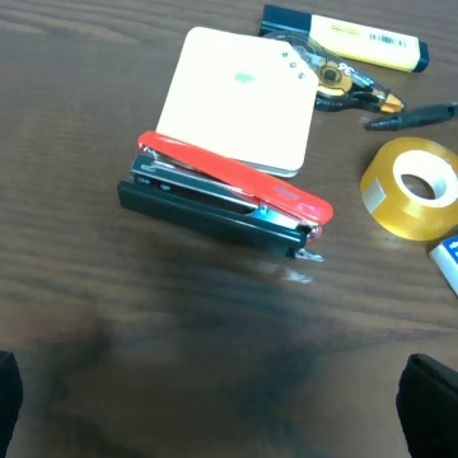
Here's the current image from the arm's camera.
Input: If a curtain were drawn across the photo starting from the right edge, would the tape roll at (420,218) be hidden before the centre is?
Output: Yes.
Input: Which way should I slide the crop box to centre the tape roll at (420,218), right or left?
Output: Right.
